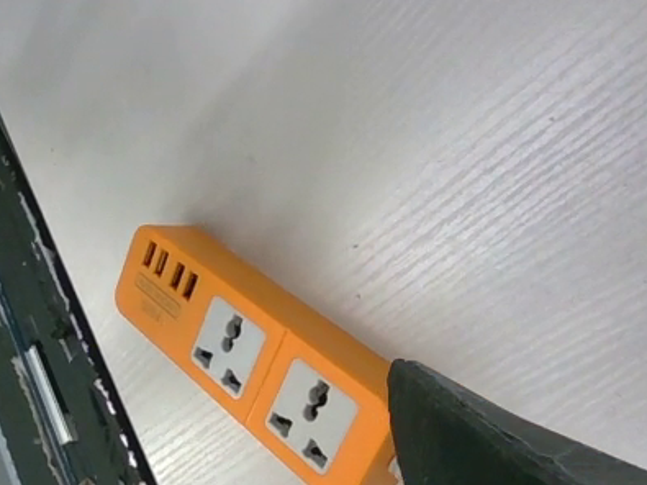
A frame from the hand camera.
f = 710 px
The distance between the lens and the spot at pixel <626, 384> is 0.241 m.
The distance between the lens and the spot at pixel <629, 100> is 0.246 m.
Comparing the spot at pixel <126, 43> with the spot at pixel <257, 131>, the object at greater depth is the spot at pixel <126, 43>.
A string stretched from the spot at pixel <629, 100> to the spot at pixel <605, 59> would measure 0.016 m.
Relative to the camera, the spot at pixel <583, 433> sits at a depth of 0.248 m.
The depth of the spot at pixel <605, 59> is 0.251 m.
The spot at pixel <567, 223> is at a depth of 0.254 m.
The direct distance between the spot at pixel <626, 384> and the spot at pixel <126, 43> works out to 0.295 m.
